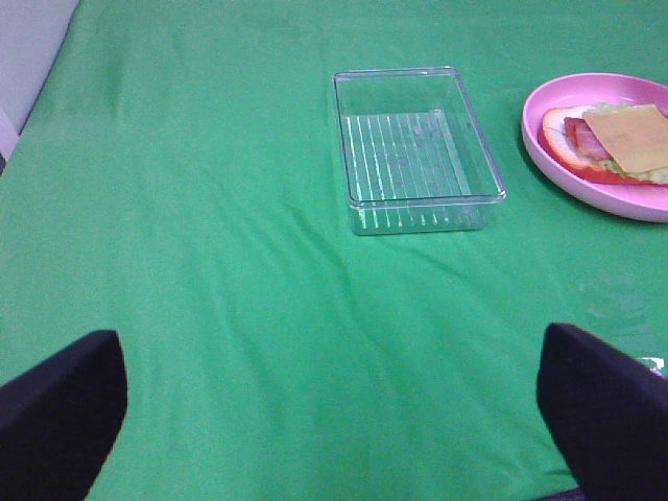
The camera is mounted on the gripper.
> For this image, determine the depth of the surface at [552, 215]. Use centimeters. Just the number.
48.4
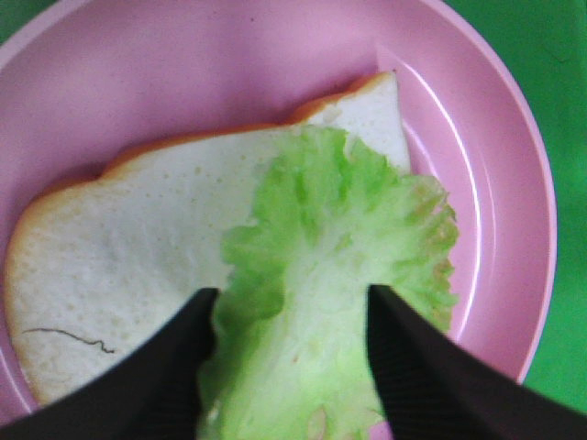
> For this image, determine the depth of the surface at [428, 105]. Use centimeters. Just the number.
16.9
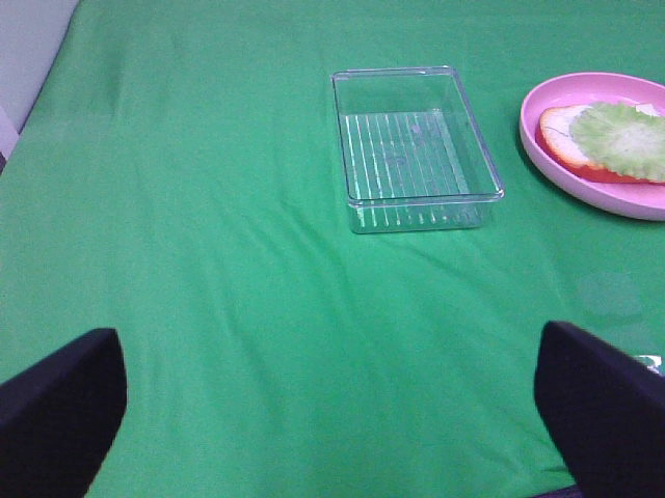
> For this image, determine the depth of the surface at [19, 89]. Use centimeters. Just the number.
55.7
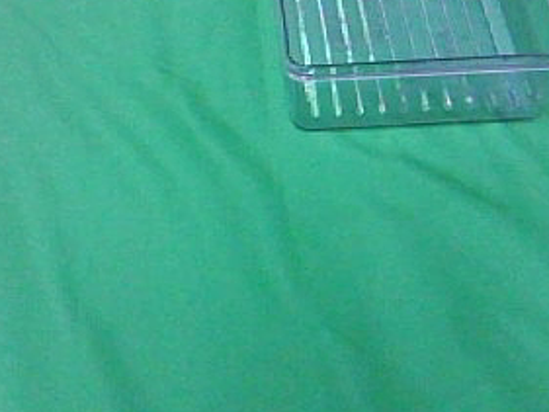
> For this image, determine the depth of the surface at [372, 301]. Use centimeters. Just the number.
41.2
